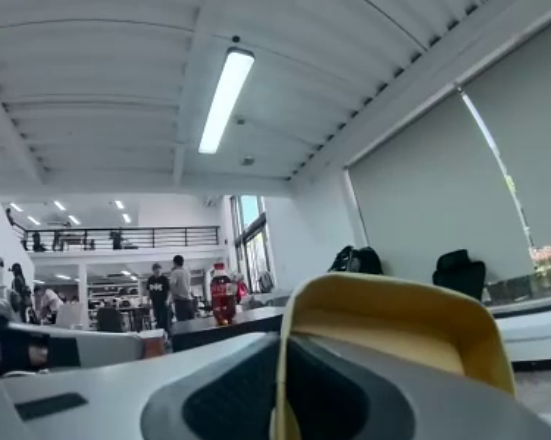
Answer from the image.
Quick one: depth of the point at (x=135, y=57)? 1.34m.
Estimate the camera's range to the point at (x=240, y=38). 1.41m.
the depth at the point at (x=251, y=178)? 3.53m.
Between the point at (x=373, y=30) and the point at (x=197, y=132), which is further from where the shot was taken? The point at (x=197, y=132).
